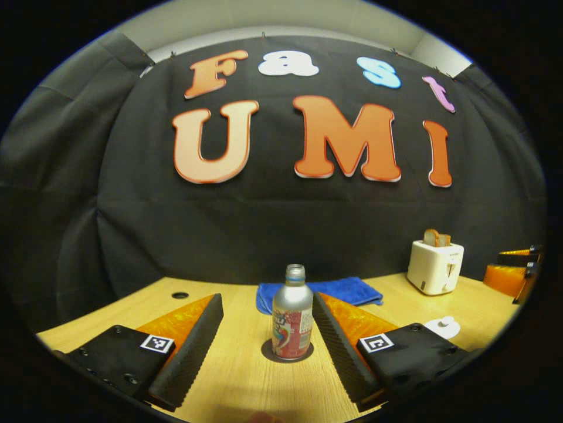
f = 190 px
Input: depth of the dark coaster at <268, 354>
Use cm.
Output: 27 cm
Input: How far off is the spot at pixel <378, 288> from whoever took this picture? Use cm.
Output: 59 cm
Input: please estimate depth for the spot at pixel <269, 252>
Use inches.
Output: 23 in
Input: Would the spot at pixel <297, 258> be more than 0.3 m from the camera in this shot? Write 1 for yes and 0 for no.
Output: 1
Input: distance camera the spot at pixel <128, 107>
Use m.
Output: 0.55 m
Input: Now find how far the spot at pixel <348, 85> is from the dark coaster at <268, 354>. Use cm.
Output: 104 cm
